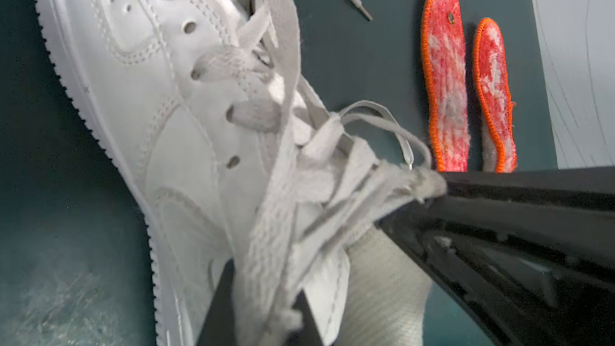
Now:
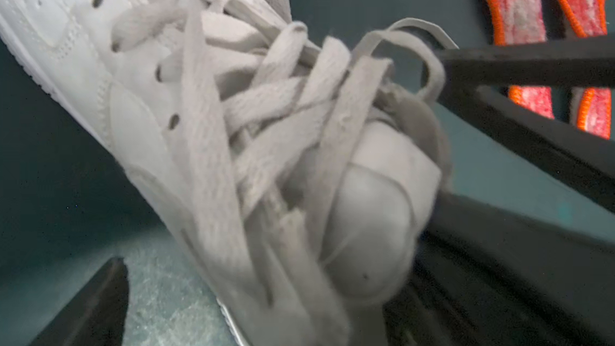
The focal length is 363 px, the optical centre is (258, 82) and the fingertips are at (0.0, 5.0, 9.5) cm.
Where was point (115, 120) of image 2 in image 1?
[166, 140]
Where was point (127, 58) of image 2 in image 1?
[203, 89]
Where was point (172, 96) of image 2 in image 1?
[238, 138]
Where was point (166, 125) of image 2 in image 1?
[224, 162]
